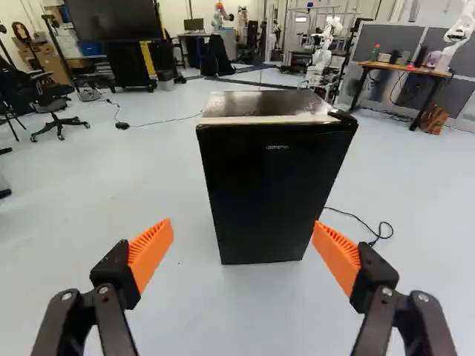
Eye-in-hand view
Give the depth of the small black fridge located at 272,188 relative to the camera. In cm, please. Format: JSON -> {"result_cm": 65.4}
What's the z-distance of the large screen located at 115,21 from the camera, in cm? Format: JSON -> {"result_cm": 298.5}
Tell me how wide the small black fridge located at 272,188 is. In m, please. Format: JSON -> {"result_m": 0.465}
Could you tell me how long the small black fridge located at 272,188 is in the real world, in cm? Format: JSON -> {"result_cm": 87.8}
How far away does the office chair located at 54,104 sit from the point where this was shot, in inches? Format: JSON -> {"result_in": 81.5}
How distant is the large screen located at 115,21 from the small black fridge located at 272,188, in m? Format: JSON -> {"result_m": 4.411}
